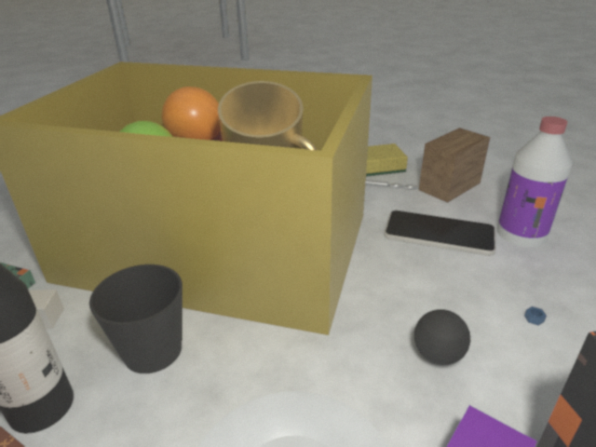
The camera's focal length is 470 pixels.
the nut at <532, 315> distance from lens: 534 millimeters.
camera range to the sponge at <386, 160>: 836 millimeters.
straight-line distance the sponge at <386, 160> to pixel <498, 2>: 2107 millimeters.
